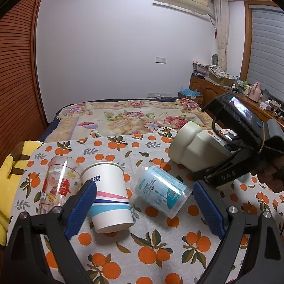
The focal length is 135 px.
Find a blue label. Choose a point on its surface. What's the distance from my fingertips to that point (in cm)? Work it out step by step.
Where the fingertips would meet: at (145, 180), depth: about 13.1 cm
Blue label: at (161, 191), depth: about 16.9 cm
Forward = object depth - fingertip depth = 16.9 - 13.1 = 3.8 cm
Right of the fingertips: about 2.2 cm
Down from the fingertips: about 2.6 cm
Distance = sqrt(forward^2 + right^2 + down^2) = sqrt(3.8^2 + 2.2^2 + 2.6^2) = 5.1 cm
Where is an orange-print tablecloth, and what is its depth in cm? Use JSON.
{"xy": [168, 247], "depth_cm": 14.6}
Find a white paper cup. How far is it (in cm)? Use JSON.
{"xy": [108, 194], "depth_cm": 15.0}
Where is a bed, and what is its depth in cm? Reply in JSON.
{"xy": [129, 117], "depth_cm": 100.3}
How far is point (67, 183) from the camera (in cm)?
15.9
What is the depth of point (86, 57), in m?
1.464
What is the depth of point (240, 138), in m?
0.138
